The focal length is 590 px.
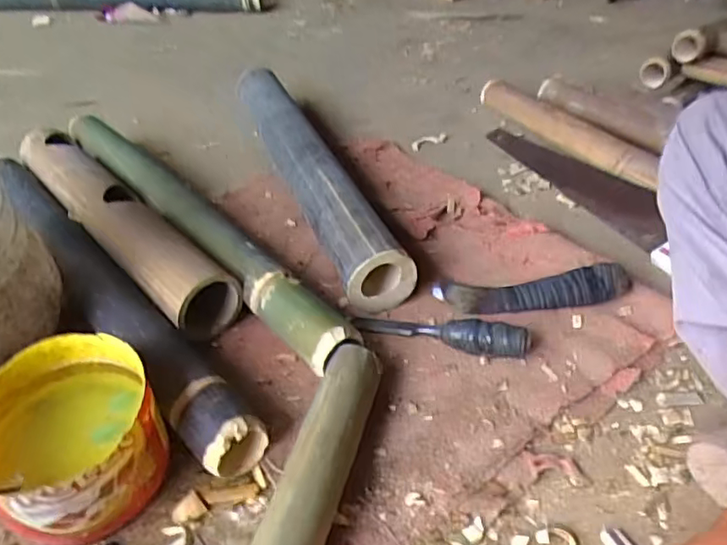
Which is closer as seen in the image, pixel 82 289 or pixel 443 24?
pixel 82 289

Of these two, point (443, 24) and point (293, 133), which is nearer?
point (293, 133)

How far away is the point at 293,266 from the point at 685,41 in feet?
2.366

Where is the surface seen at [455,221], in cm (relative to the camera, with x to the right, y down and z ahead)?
(12.5, -7.0, 79.6)

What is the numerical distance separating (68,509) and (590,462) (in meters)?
0.439

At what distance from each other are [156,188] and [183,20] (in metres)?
0.939

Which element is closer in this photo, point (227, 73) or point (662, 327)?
point (662, 327)

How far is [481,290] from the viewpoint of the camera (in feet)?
2.237

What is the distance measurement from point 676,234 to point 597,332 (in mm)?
205

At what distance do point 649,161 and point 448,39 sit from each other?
0.703 metres

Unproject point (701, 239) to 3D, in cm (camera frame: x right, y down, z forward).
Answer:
(25.1, -2.4, 43.6)

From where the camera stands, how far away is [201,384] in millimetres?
531

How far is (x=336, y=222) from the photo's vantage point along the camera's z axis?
68.2cm

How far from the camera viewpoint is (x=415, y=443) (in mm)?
547

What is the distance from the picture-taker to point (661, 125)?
2.995 ft

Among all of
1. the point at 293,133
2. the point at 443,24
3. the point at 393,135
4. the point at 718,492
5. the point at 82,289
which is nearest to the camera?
the point at 718,492

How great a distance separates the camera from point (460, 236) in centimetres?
76.2

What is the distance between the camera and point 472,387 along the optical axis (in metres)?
0.591

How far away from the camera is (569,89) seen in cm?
103.0

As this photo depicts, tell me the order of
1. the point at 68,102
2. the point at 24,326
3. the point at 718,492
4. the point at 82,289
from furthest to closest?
the point at 68,102, the point at 82,289, the point at 24,326, the point at 718,492

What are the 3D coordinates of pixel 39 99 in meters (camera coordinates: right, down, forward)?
(-0.664, -0.355, 1.201)

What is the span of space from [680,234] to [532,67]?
946mm

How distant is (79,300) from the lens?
24.48 inches
